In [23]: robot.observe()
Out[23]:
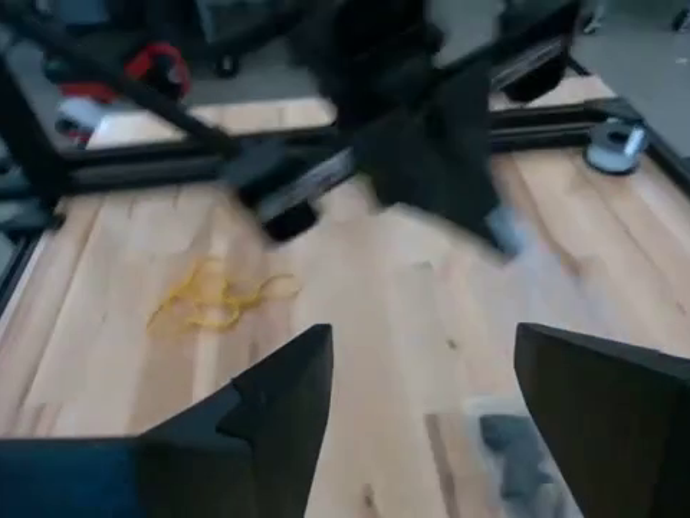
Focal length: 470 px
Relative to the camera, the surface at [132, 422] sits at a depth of 36.6 cm.
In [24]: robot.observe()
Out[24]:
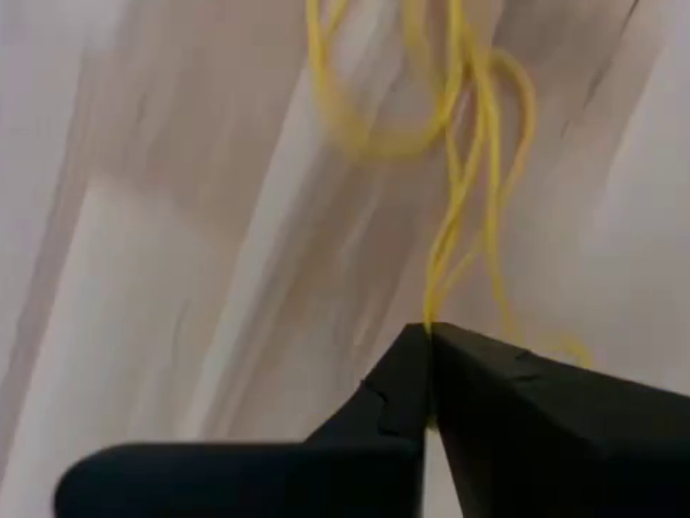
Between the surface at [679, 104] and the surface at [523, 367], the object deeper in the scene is the surface at [679, 104].
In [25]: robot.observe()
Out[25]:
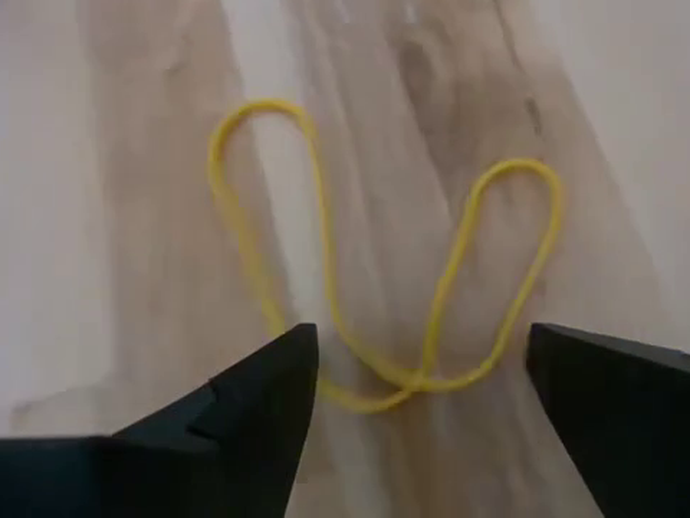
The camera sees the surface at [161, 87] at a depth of 13.8 cm.
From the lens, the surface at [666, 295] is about 10.5 cm away.
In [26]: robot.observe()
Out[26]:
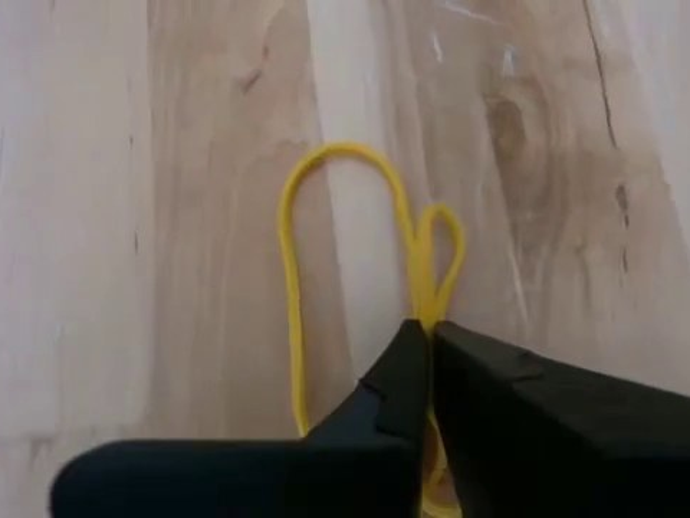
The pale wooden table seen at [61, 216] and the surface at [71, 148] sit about 1.5 cm from each other.
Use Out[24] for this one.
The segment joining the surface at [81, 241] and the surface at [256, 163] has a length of 5.2 cm.
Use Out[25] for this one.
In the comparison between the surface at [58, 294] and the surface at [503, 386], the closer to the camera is the surface at [503, 386].
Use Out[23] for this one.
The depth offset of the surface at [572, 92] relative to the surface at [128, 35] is -130.7 cm.
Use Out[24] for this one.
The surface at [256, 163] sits 12.6 cm from the camera.
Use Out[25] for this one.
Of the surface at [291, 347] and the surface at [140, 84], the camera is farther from the surface at [140, 84].
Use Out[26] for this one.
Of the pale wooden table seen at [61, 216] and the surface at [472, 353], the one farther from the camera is the pale wooden table seen at [61, 216].
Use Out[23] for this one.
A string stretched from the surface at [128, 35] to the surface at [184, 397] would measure 204.7 cm.
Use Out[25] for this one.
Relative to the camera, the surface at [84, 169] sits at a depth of 13.4 cm.
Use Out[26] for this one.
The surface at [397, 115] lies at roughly 10.2 cm from the camera.
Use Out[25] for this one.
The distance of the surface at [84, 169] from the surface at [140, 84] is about 2.9 cm.
